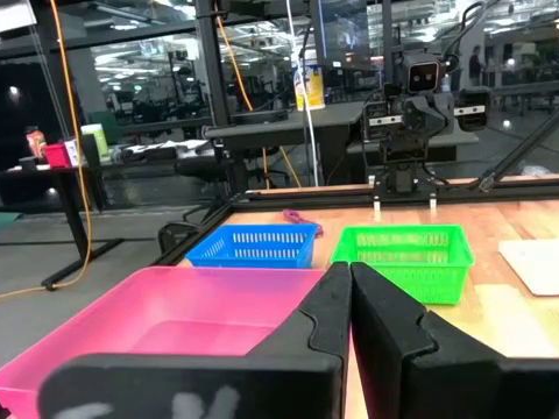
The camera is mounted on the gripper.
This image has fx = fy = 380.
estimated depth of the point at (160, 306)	0.46 m
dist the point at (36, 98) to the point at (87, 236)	1.74 m
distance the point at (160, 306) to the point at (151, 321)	0.02 m
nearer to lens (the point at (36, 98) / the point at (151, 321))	the point at (151, 321)
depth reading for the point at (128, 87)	3.63 m
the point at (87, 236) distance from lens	3.02 m
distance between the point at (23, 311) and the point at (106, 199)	2.13 m
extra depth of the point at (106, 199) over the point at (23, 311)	1.96 m
